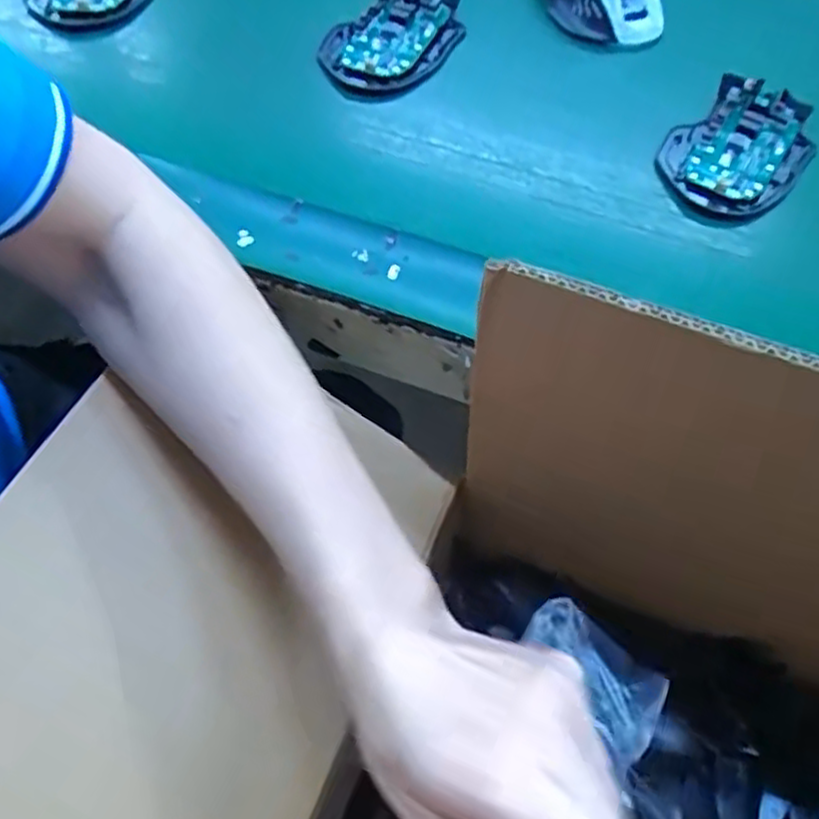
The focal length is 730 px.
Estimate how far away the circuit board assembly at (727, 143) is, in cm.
42.1
